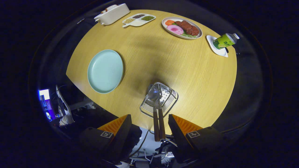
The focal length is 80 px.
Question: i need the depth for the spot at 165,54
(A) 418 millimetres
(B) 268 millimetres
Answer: B

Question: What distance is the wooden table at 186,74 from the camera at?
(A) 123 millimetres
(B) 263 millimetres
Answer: B

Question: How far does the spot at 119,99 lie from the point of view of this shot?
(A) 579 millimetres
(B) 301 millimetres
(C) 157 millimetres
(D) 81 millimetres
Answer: B

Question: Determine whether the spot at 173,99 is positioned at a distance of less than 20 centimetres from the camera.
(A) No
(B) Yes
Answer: A

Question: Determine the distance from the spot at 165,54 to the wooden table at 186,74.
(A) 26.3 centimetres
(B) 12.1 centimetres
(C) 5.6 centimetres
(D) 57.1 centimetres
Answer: B

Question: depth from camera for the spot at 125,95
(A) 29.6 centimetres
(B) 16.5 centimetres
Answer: A

